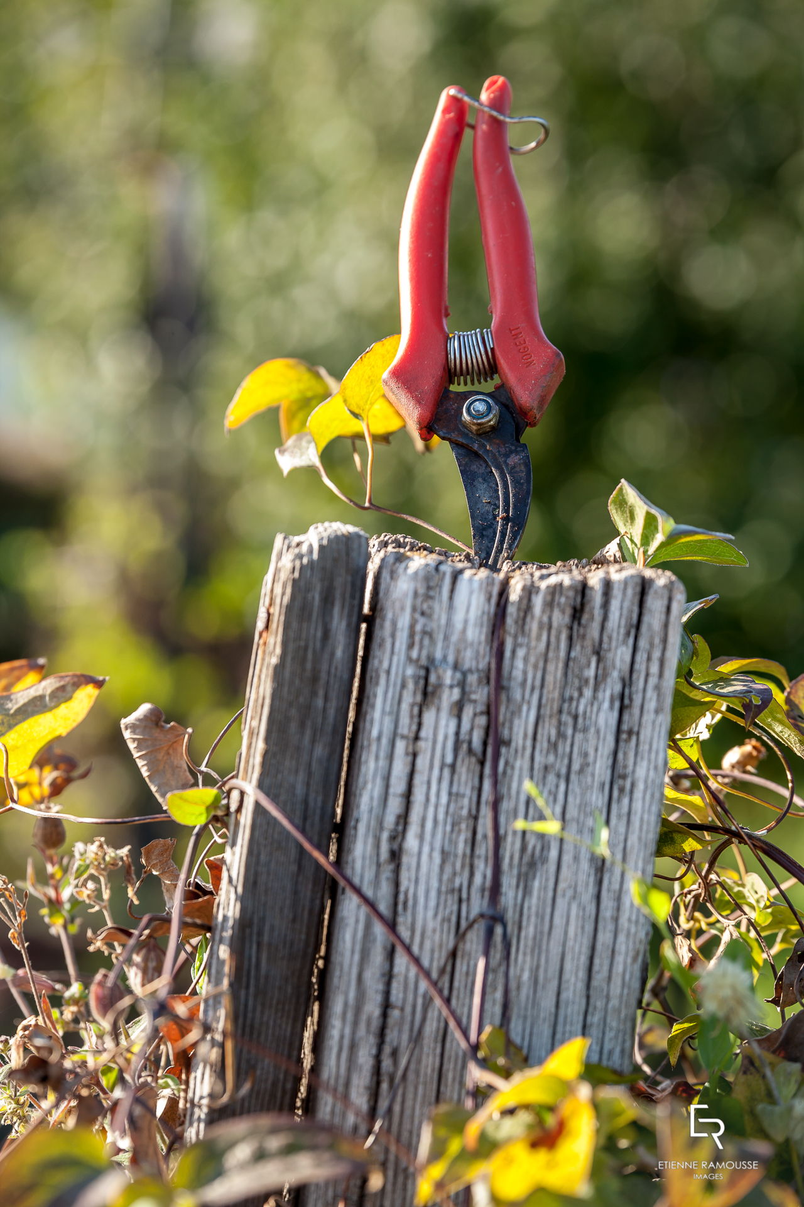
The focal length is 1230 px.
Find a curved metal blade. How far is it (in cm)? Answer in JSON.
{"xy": [491, 476], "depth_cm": 45.7}
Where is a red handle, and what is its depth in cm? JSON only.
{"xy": [426, 271], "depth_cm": 44.3}
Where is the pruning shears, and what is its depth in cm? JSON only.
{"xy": [476, 351], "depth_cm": 44.6}
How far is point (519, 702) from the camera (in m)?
0.367
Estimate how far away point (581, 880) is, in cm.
36.7
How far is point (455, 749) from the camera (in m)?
0.369
